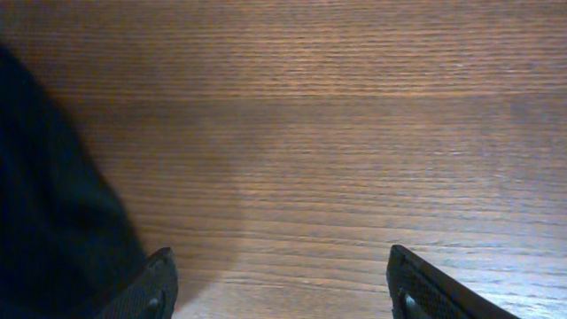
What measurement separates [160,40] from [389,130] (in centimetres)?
13.6

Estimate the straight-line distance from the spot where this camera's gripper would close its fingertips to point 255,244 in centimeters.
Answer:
6.9

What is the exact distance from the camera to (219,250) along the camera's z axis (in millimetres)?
163

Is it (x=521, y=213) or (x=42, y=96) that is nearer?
(x=521, y=213)

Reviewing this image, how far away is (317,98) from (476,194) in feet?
0.314

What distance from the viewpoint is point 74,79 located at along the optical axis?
169 millimetres

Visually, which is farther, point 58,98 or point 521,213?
point 58,98

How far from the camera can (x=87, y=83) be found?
0.168m

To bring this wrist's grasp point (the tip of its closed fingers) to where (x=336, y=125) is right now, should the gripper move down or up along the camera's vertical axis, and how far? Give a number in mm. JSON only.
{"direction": "up", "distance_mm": 52}

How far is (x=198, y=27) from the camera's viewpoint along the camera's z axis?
6.28 inches

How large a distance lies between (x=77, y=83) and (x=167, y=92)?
0.188 feet

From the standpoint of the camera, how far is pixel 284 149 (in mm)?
157

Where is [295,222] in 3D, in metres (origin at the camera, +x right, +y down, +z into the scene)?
(0.006, 0.034, 0.158)

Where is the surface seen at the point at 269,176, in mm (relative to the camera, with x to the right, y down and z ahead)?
(-8, 9, 158)

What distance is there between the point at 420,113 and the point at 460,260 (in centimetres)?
8.0

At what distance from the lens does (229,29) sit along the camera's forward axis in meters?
0.158

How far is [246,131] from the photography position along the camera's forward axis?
15.9 cm

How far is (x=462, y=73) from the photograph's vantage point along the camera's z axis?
0.145 m

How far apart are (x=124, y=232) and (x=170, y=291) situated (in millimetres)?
93

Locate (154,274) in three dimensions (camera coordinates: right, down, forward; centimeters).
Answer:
(-3.6, 3.2, 7.9)

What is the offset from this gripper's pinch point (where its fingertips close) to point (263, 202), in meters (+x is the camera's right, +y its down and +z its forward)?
(-0.011, -0.010, 0.064)

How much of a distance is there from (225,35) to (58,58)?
0.340ft

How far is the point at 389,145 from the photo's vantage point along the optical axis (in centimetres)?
15.1

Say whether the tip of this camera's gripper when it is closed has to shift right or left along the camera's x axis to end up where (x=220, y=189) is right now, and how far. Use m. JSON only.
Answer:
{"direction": "left", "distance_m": 0.035}
